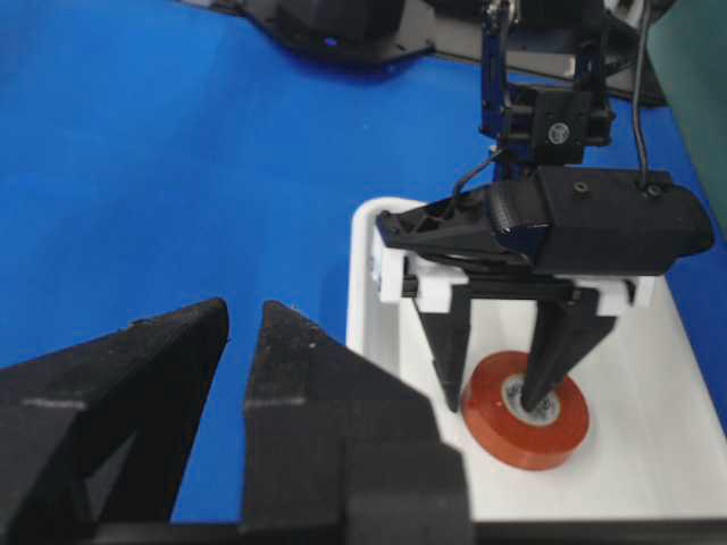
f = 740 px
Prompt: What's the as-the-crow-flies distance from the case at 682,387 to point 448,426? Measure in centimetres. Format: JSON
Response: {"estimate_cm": 14}

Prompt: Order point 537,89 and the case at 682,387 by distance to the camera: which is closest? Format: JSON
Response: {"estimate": "point 537,89"}

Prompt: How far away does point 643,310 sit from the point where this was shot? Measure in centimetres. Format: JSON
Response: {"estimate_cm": 46}

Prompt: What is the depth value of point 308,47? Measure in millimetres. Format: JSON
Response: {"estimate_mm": 630}

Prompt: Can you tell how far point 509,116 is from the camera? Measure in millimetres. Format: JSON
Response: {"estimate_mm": 337}

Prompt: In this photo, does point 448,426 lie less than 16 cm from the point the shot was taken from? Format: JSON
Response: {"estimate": false}

